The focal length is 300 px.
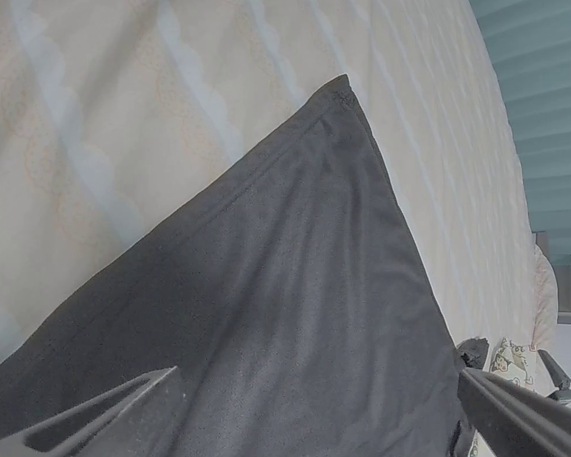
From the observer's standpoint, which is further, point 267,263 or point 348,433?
point 348,433

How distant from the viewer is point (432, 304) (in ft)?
1.08

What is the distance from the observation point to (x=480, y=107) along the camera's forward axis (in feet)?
1.92

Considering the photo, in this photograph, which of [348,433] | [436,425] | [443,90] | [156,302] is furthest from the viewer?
[443,90]

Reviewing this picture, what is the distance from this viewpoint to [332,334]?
0.722 feet

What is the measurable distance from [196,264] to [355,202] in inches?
5.43

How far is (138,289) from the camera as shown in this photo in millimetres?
137

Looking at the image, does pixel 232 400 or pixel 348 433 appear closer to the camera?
pixel 232 400

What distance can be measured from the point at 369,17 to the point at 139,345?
0.38m

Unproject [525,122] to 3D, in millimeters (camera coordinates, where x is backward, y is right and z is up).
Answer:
(-1102, 1108, 506)

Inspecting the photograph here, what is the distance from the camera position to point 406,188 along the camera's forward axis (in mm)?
312

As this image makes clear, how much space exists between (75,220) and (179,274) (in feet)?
0.18

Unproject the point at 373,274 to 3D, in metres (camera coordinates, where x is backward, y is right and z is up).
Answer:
(-0.253, 0.076, -0.040)

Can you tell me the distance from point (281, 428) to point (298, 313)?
0.08 meters

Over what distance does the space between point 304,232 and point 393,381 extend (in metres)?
0.19

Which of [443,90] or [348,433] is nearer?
[348,433]

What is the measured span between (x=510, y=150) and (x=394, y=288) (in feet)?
2.97

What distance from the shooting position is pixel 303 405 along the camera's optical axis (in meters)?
0.20

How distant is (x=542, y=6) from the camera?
2.532 feet

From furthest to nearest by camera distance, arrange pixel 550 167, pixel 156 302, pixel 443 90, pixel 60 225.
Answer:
pixel 550 167, pixel 443 90, pixel 156 302, pixel 60 225

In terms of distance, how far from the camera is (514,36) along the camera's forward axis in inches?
36.48

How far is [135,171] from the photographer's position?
5.59 inches

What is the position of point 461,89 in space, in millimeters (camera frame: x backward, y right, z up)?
(-497, 338, 276)
